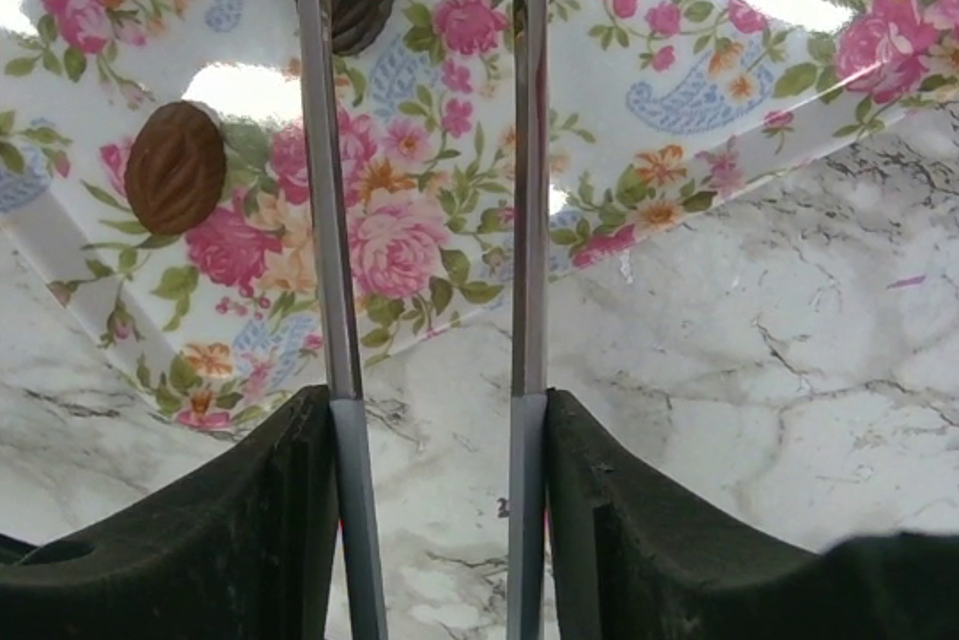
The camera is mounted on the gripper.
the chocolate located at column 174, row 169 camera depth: 202 mm.
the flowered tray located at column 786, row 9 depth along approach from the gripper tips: 109 mm.
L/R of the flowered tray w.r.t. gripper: Right.
